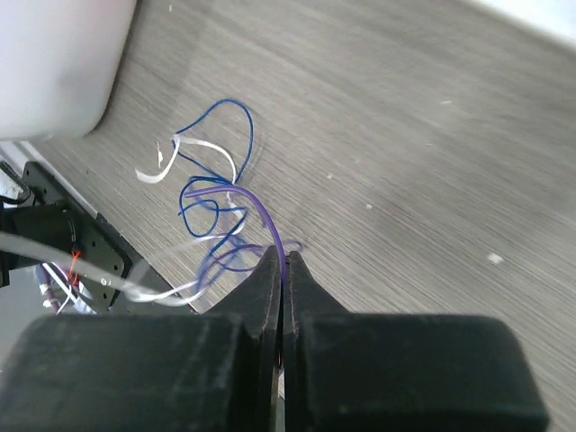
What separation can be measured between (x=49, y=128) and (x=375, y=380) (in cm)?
36.4

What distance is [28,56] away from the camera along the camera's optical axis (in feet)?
0.828

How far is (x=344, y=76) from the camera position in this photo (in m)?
0.233

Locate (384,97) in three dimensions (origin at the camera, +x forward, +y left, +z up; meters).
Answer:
(0.223, -0.060, 0.075)

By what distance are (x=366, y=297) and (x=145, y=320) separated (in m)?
0.225

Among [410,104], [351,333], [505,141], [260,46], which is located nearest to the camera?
[351,333]

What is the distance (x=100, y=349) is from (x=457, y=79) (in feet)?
0.736

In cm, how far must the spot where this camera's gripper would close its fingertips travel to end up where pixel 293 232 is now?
11.6

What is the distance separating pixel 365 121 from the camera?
230 mm

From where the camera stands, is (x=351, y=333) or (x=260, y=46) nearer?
(x=351, y=333)

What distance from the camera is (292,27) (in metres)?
0.246

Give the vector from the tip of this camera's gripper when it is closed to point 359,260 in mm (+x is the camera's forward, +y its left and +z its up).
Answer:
(94, -51, -13)

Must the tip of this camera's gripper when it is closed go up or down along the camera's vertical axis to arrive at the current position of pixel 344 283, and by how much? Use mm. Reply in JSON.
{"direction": "down", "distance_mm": 30}

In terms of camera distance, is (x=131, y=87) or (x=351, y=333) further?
(x=131, y=87)

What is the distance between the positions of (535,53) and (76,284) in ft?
1.512

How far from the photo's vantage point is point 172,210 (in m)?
0.323

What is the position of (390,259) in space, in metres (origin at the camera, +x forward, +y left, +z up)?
(0.233, -0.067, -0.029)

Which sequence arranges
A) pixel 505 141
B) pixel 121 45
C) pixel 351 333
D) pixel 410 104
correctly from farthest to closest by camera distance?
1. pixel 121 45
2. pixel 410 104
3. pixel 505 141
4. pixel 351 333

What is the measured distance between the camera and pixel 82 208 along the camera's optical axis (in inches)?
15.17

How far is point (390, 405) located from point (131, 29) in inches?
14.85

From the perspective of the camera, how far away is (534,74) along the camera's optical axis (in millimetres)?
185

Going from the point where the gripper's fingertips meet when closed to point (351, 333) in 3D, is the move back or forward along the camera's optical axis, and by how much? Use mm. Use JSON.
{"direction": "back", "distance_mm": 116}

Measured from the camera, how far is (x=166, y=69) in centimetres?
30.7

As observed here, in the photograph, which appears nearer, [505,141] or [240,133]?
[505,141]

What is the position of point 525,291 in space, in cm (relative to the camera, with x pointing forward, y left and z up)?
(19.9, -13.4, -4.3)

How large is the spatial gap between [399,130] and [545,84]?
7.7 cm

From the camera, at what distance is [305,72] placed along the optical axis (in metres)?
0.246
